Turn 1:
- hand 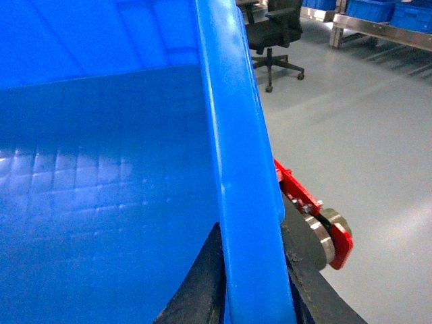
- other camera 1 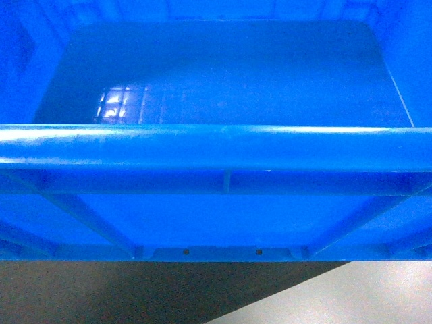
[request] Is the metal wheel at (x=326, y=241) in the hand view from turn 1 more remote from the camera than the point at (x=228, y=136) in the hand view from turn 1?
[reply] yep
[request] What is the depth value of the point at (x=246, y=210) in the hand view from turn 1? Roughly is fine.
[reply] 7 centimeters
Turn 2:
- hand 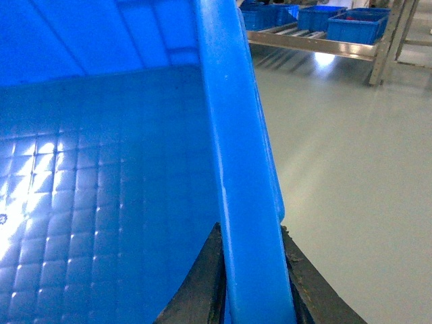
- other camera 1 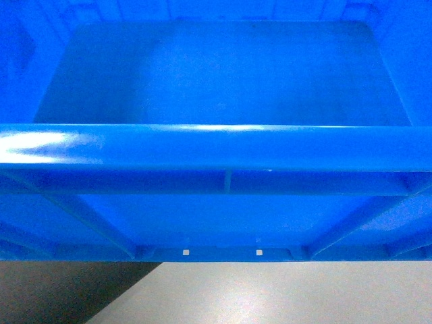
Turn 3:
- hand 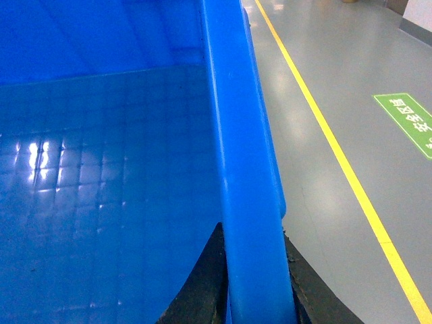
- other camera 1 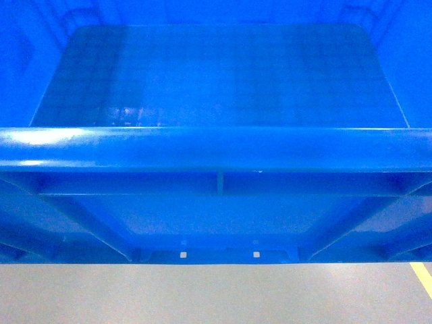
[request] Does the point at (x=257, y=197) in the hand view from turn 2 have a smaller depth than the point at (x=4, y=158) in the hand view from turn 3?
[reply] yep
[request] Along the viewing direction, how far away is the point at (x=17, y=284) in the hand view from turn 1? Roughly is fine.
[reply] 23 centimeters
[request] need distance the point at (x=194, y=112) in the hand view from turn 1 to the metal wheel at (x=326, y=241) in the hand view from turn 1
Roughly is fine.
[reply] 32 centimeters
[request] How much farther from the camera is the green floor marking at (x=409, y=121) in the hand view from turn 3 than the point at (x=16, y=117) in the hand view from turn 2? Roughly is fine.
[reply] 152 centimeters
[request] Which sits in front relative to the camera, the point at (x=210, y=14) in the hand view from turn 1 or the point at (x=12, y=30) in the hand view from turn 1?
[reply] the point at (x=210, y=14) in the hand view from turn 1
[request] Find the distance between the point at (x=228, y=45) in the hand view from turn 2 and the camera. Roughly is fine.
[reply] 9 centimeters
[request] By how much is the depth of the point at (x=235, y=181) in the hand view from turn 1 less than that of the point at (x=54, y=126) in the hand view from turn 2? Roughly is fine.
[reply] 20 centimeters
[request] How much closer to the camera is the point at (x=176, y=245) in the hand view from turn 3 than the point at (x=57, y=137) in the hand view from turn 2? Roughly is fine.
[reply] 4 centimeters
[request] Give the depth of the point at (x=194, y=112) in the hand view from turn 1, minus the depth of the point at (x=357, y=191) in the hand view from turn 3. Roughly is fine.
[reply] -115 centimeters
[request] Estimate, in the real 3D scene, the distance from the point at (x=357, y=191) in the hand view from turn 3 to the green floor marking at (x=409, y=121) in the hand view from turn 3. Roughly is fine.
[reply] 79 centimeters
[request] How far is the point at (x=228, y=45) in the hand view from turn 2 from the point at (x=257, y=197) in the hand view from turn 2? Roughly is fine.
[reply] 5 centimeters
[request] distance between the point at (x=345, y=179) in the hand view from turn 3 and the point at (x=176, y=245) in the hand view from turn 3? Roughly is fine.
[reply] 144 centimeters
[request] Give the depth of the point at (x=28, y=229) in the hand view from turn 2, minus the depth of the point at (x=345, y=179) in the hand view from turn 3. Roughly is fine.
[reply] -124 centimeters
